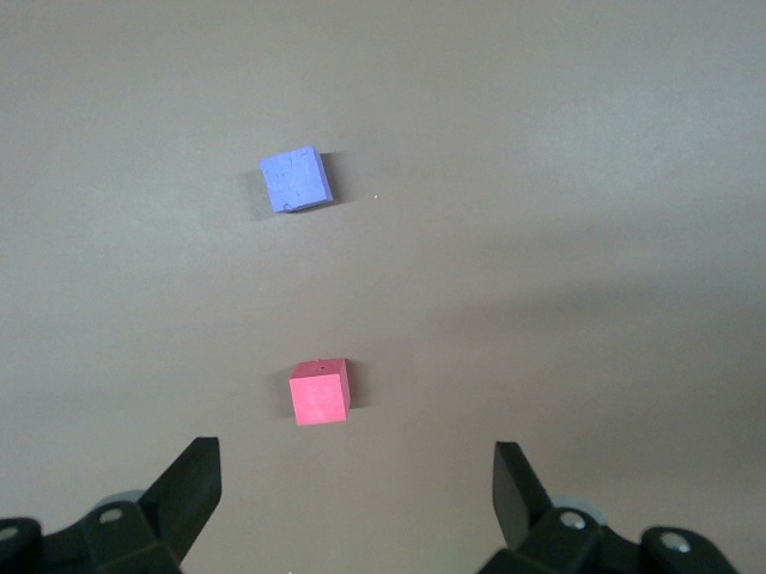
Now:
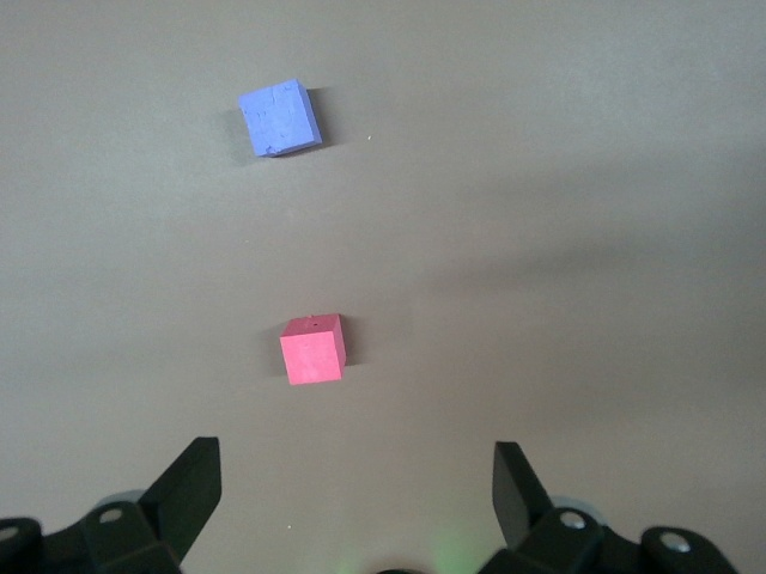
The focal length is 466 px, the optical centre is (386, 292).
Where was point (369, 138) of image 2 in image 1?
[375, 196]
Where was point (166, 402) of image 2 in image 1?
[176, 443]
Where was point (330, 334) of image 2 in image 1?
[337, 376]
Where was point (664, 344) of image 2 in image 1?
[654, 390]
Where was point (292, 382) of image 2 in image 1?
[299, 422]
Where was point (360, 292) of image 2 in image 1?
[365, 337]
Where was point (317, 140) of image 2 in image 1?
[329, 198]
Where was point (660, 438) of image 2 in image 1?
[656, 483]
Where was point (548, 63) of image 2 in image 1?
[536, 133]
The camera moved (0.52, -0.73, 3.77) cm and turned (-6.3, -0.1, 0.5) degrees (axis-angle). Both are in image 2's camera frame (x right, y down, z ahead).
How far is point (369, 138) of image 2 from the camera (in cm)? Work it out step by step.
Match in image 1: (375, 196)
Lens distortion: small
With the camera's turn undone = (375, 196) rotated by (6.3, 0.1, -0.5) degrees = (374, 141)
Parallax in x = 374 - 369 = 5 px, too small to triangulate
Depth ≈ 51.1 cm
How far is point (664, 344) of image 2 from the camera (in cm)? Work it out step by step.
Match in image 1: (654, 390)
Lens distortion: small
With the camera's turn undone = (654, 390) rotated by (6.3, 0.1, -0.5) degrees = (651, 335)
Parallax in x = 651 - 664 = -13 px
Pixels from centre = 651 - 386 = 265 px
Depth = (focal length * move right - pixels from centre * move ahead) / parallax = (466 * 0.52 - 265 * 3.77) / (-13) = (242.32 - 999.05) / (-13) = -756.73 / (-13) = 58.2 cm
